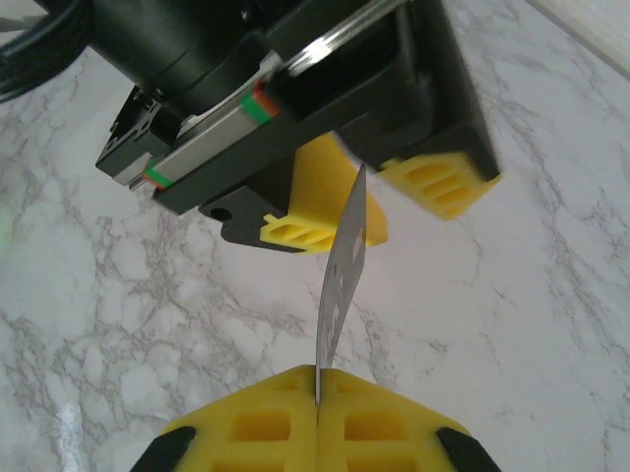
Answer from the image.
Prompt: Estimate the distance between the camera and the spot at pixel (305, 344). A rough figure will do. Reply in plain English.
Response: It's 263 mm away.

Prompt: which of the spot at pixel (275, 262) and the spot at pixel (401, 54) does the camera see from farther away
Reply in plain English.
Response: The spot at pixel (275, 262) is deeper.

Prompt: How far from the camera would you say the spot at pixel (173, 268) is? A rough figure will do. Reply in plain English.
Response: I'd say 282 mm.

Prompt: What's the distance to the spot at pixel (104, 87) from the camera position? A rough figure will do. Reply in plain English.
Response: Close to 377 mm.

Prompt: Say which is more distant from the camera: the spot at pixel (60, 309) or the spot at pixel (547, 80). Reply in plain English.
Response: The spot at pixel (547, 80) is farther.

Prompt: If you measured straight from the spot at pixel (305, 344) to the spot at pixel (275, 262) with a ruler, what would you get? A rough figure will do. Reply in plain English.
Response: 67 mm or so.

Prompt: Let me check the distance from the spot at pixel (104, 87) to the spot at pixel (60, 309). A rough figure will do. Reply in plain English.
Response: Estimated: 233 mm.

